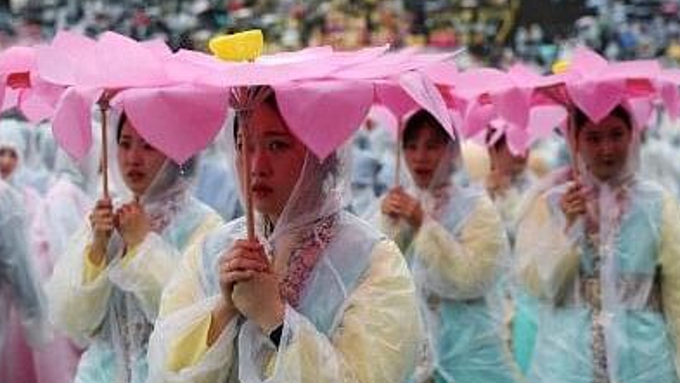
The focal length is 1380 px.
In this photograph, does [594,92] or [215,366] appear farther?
[594,92]

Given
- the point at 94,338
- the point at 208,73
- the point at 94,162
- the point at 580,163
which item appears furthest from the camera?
the point at 94,162

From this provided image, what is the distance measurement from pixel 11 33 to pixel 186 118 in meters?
16.8

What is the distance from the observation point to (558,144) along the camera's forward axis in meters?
9.73

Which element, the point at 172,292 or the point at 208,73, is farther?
the point at 172,292

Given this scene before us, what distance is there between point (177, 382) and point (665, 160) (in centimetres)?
1016

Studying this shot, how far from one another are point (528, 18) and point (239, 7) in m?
7.20

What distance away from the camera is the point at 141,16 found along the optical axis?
18.1 m

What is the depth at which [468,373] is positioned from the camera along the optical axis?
4.38 metres

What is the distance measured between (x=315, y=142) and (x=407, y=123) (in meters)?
2.53

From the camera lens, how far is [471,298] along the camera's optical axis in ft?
14.6

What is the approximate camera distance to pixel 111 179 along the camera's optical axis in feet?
12.6

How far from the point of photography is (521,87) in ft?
12.2

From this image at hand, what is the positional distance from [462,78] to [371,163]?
3.62 meters

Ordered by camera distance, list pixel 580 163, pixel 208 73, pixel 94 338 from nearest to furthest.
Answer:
1. pixel 208 73
2. pixel 94 338
3. pixel 580 163

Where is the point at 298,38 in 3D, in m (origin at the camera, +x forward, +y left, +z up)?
(25.13, 0.76, 2.78)

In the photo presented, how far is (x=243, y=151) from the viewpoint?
2.42m

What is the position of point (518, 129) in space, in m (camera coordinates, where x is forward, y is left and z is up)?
(4.11, -0.53, 0.19)

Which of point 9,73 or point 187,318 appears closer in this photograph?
point 187,318

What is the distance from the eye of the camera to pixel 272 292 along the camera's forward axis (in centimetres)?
231

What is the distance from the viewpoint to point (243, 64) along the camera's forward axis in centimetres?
222

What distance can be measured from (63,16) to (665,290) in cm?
1707

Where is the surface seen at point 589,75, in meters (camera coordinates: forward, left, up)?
(3.76, -0.68, 0.31)
